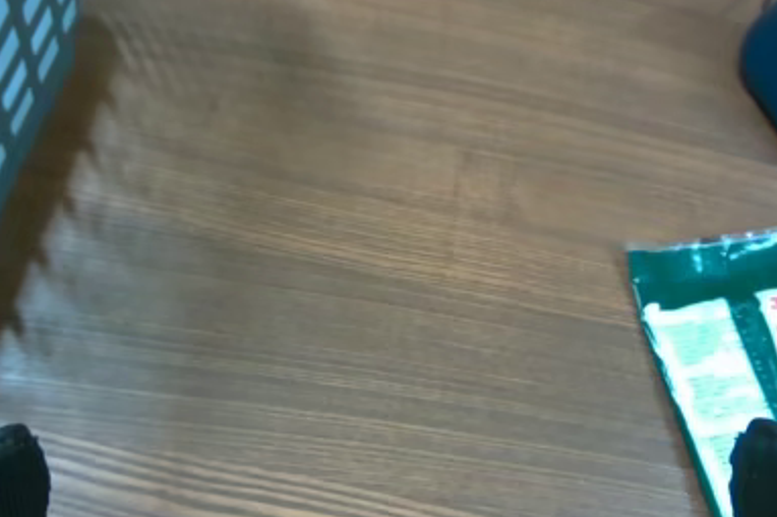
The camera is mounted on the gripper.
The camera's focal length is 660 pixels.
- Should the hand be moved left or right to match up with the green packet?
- Right.
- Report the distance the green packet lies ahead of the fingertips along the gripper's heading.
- 26.3 centimetres.
